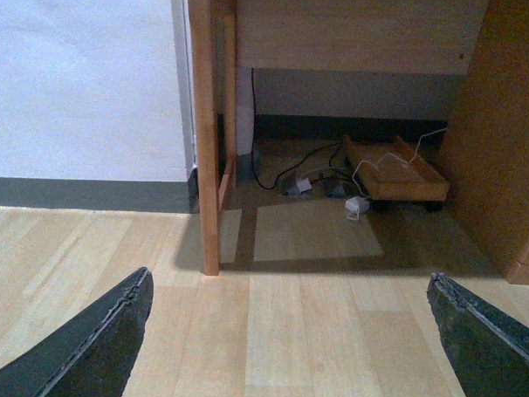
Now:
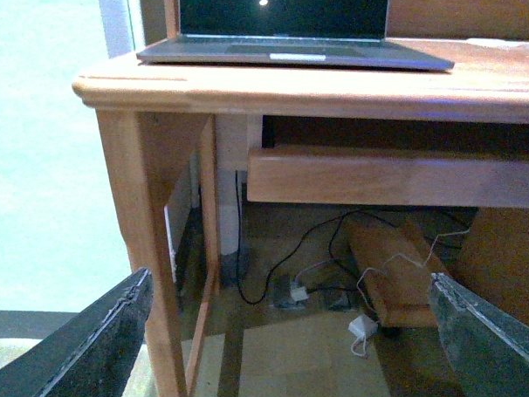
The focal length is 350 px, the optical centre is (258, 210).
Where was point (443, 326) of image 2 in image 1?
on the gripper
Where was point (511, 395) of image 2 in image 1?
on the gripper
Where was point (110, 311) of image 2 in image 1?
on the gripper
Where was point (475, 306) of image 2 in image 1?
on the gripper
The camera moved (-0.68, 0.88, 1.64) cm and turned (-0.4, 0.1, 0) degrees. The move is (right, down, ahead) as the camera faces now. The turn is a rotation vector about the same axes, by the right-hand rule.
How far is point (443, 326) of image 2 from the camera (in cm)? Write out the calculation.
Same point in image 1: it moves with the camera, so can't triangulate
Depth ≈ 9.4 cm
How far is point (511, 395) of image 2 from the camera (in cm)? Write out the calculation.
Same point in image 1: it moves with the camera, so can't triangulate
Depth ≈ 7.3 cm
